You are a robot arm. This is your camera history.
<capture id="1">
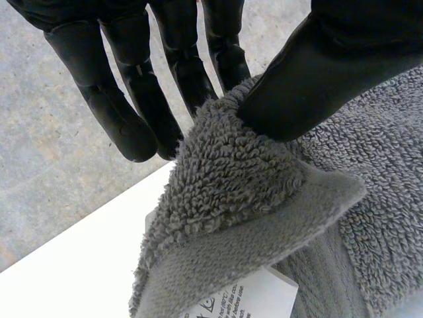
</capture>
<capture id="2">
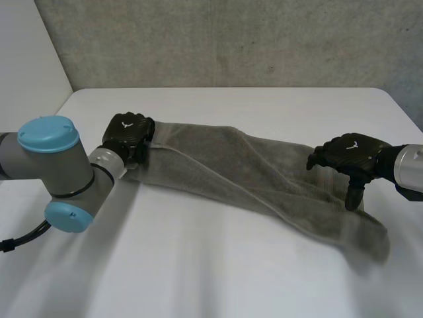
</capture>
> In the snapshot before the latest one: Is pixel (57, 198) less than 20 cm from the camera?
No
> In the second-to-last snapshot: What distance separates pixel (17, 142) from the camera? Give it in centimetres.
~47.2 cm
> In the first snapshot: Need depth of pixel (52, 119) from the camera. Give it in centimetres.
~48.9 cm
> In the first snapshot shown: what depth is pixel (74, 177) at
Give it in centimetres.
~51.6 cm
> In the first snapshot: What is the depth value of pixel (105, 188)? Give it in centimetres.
~54.1 cm
